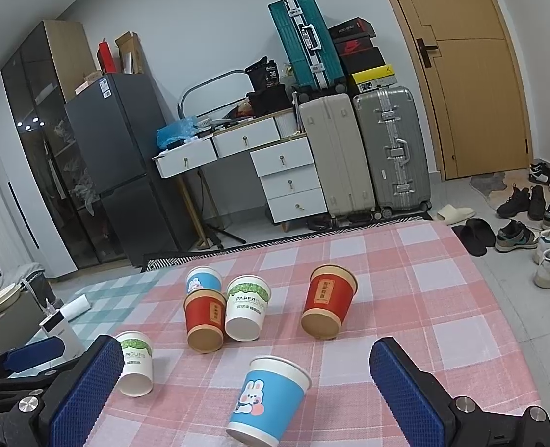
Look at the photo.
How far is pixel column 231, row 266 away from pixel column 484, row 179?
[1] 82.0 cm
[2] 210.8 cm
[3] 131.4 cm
2
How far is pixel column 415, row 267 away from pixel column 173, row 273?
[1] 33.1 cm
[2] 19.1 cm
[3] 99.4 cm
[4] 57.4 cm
4
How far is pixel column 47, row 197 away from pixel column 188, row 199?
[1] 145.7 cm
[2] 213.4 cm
1
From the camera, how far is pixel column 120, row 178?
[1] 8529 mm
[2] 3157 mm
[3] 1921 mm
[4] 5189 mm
3
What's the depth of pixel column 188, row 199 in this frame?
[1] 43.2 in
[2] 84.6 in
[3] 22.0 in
2
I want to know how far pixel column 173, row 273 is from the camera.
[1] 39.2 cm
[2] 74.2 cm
2
